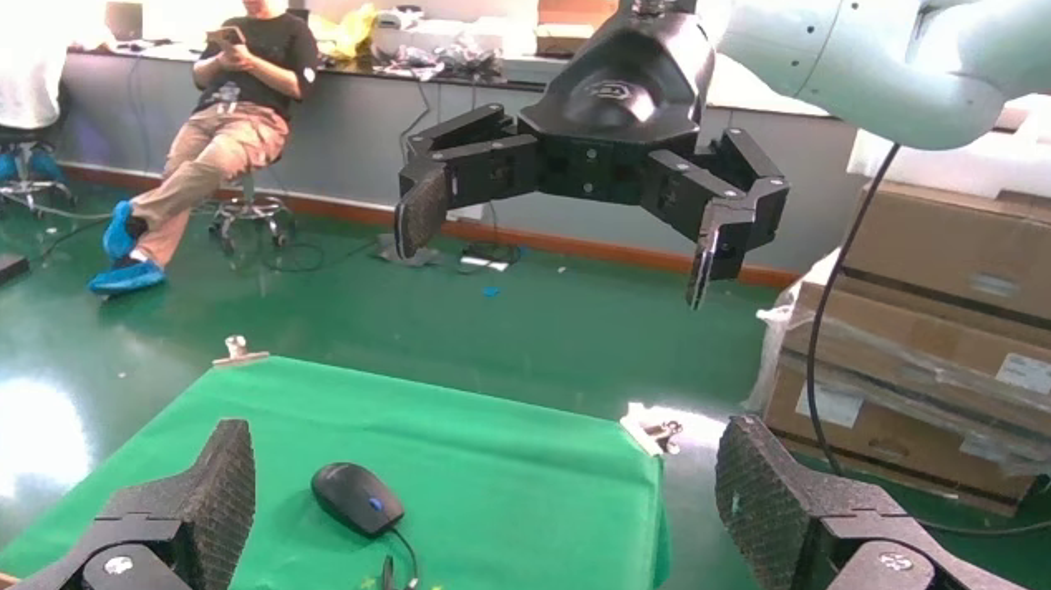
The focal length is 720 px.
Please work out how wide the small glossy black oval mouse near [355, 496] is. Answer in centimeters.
Probably around 6 cm.
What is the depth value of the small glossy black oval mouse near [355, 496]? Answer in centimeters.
That's 72 cm.
